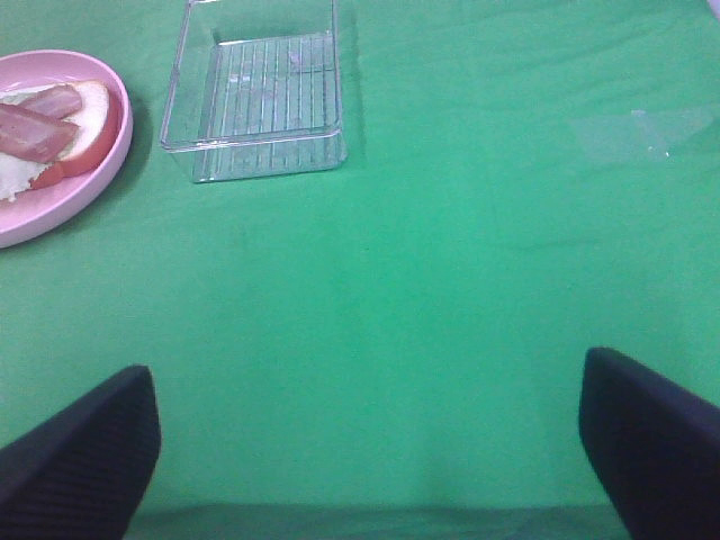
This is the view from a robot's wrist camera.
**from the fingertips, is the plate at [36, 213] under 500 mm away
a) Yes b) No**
a)

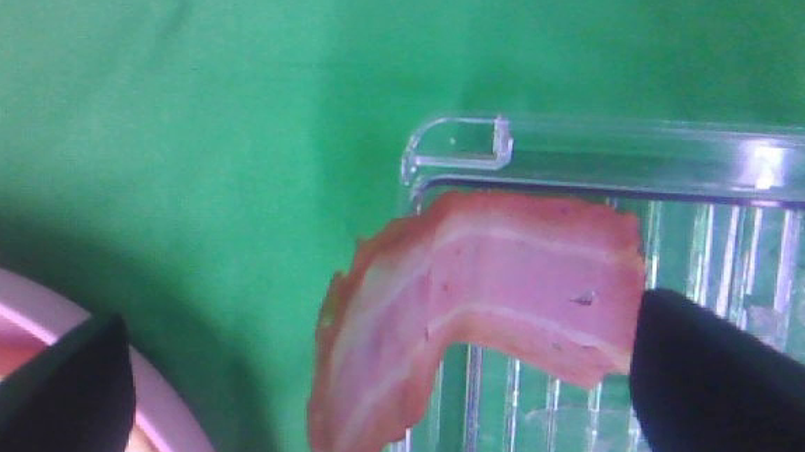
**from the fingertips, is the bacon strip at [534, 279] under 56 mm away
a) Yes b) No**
b)

